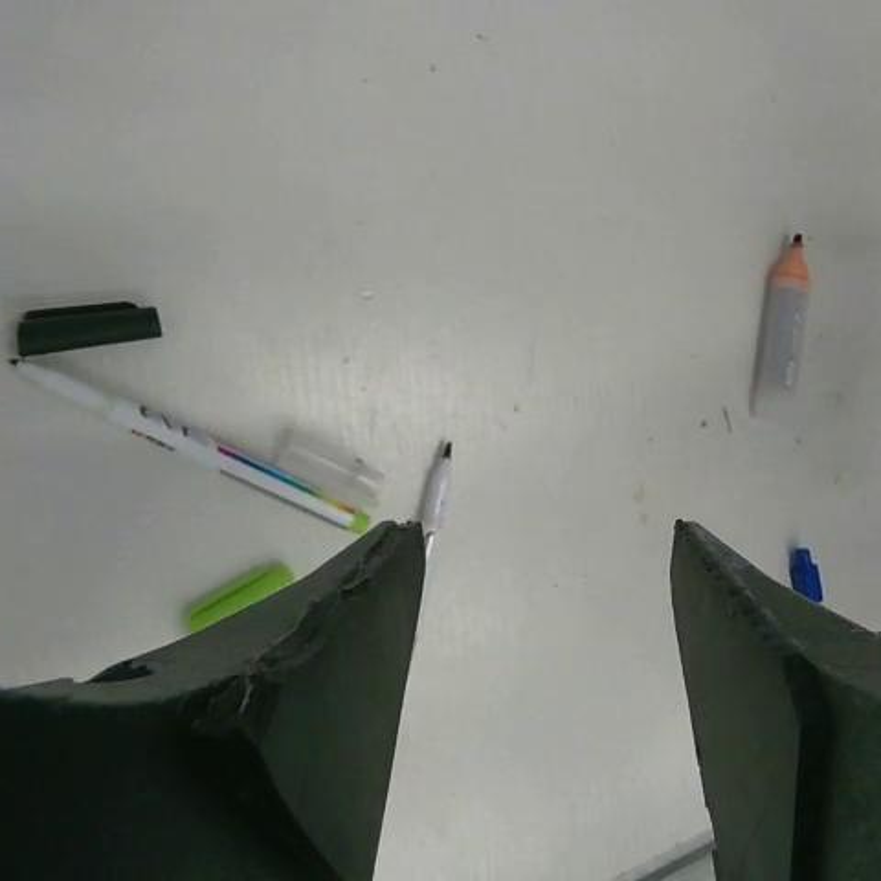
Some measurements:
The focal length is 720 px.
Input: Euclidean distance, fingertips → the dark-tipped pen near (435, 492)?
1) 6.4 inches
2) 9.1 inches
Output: 1
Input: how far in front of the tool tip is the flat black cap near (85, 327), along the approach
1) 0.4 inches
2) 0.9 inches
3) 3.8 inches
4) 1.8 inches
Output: 3
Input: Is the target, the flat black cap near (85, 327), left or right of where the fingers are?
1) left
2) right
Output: 1
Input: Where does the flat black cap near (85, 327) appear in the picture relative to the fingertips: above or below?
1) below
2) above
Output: 2
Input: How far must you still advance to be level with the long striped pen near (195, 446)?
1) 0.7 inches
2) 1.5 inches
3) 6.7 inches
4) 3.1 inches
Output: 4
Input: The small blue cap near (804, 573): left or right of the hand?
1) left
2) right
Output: 2
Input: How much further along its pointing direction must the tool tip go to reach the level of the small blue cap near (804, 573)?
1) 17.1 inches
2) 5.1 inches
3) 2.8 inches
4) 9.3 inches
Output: 2
